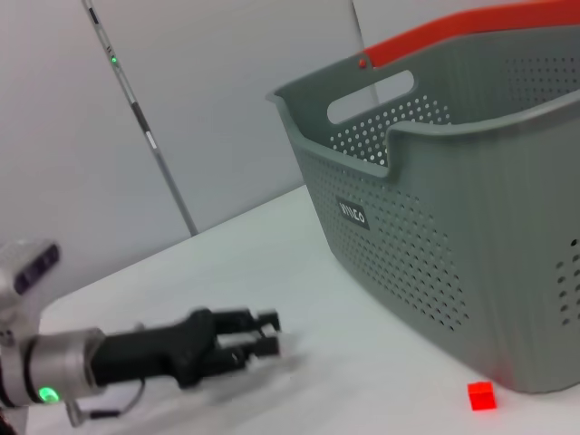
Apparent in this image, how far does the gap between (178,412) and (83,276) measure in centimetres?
41.9

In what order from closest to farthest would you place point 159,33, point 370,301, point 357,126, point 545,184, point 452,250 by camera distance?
point 545,184 < point 452,250 < point 370,301 < point 357,126 < point 159,33

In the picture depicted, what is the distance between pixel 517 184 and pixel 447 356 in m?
0.190

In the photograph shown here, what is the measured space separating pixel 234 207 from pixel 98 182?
20.6 cm

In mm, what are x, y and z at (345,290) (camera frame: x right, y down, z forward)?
(52, 74, 572)

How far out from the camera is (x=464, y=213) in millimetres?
314

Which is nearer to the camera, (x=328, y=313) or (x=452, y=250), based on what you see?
(x=452, y=250)

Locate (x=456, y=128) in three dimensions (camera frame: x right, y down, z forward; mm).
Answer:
(83, -47, 286)

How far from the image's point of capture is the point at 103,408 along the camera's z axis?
0.529 m

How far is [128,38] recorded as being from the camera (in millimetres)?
752

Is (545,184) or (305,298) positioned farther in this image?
(305,298)

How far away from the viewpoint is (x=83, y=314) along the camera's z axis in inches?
28.95

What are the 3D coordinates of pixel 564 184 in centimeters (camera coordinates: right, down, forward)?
(14.1, -1.9, 29.2)

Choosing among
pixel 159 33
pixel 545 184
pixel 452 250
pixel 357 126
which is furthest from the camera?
pixel 159 33

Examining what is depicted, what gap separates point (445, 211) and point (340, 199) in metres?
0.163

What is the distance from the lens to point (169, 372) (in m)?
0.413

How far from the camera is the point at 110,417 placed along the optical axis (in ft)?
1.664

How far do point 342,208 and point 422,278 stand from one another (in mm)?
116

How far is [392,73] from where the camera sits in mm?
635

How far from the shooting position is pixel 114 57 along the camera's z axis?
2.471 feet

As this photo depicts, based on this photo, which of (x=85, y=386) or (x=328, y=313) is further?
(x=328, y=313)

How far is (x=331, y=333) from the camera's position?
1.684 ft

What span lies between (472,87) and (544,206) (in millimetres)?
381
